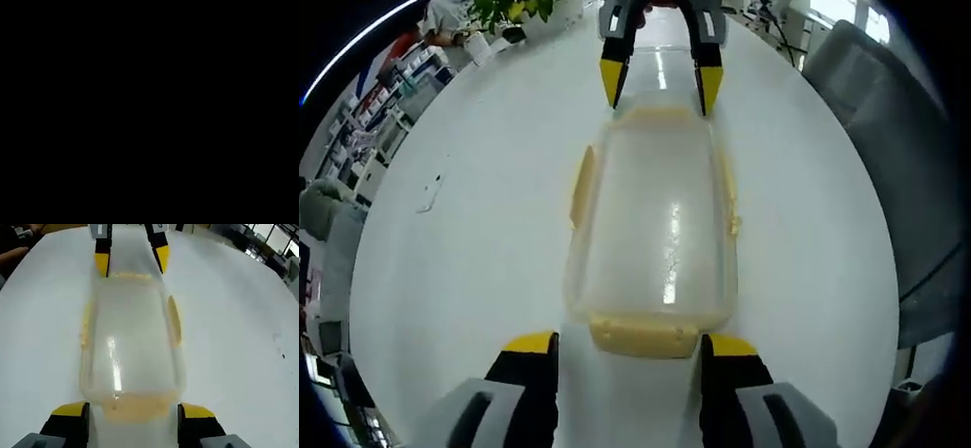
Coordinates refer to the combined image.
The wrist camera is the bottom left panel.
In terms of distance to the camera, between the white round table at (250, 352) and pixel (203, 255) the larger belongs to pixel (203, 255).
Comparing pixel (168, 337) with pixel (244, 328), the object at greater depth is pixel (244, 328).
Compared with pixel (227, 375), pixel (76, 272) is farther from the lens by 4.9 centimeters.
